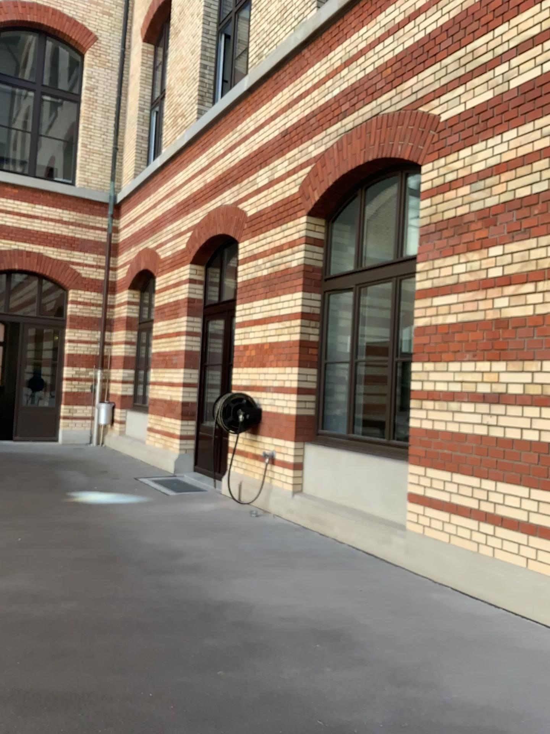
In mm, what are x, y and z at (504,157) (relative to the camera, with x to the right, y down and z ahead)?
(1535, -1394, 4152)

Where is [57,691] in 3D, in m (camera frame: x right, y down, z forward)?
(-0.97, 1.45, 2.74)

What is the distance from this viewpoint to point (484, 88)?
14.3ft

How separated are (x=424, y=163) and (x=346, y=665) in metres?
3.67

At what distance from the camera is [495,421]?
13.4 feet

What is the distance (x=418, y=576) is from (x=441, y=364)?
5.10 ft

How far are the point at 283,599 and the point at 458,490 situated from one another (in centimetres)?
143

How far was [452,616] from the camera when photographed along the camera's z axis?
3.69 meters

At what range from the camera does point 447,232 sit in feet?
15.1

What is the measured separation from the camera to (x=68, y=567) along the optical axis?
4.36m

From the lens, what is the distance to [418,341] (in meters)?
4.80

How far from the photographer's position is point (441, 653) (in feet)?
10.4

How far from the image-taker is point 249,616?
3621 millimetres

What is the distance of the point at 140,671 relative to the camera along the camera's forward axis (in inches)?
115

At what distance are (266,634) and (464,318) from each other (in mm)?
2489

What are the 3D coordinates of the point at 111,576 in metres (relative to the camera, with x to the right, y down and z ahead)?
(-1.13, 1.45, 4.23)
